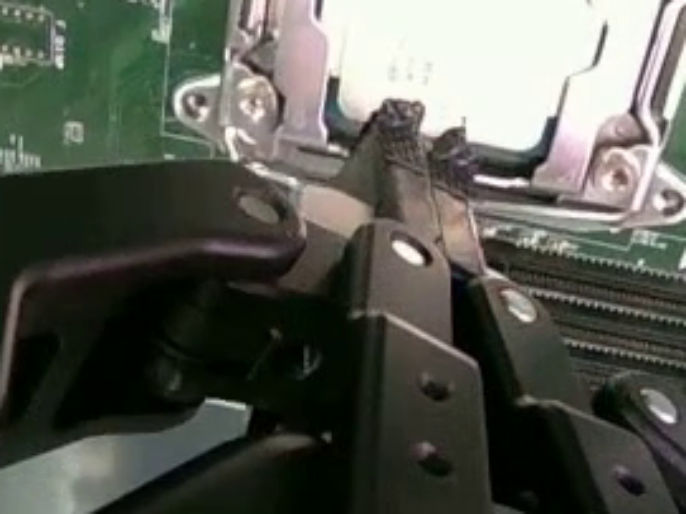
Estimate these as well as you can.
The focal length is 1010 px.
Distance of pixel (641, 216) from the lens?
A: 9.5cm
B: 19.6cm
B
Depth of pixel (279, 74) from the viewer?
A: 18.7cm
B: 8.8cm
A
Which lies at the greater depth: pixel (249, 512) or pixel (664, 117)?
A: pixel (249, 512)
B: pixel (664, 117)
B
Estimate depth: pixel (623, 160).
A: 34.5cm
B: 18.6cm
B
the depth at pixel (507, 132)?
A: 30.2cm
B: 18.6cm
B
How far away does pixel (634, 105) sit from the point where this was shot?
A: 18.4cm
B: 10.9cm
A
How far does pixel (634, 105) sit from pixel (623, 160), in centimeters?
1.0cm
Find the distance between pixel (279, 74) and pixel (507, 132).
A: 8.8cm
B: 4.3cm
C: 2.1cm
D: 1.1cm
B
